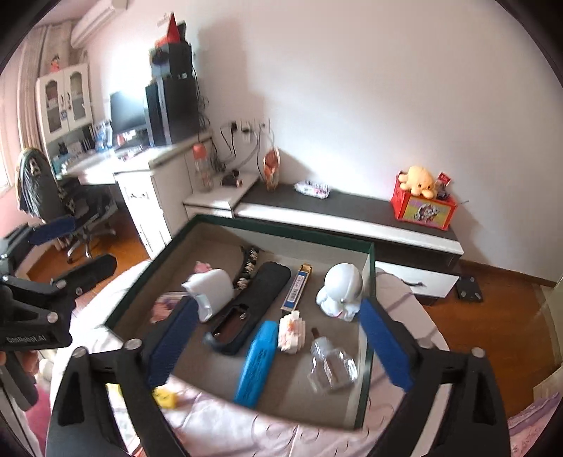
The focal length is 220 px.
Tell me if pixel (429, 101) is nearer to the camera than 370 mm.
no
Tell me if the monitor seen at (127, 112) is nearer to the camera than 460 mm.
no
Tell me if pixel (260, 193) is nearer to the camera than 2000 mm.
yes
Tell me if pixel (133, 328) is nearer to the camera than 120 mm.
no
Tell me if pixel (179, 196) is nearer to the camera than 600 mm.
no
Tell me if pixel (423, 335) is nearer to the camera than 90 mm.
no
